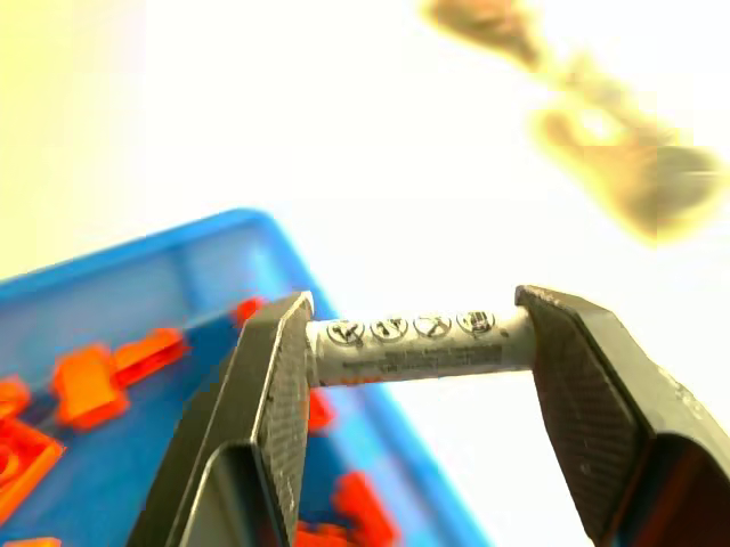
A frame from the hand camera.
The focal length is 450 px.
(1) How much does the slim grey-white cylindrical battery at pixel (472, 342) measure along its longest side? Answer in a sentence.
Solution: I'd put the slim grey-white cylindrical battery at pixel (472, 342) at 1.8 inches.
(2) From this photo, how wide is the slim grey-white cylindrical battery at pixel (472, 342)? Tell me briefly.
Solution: Best guess: 0.5 inches.
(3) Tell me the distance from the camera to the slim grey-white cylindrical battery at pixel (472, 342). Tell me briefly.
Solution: 3.5 inches or so.
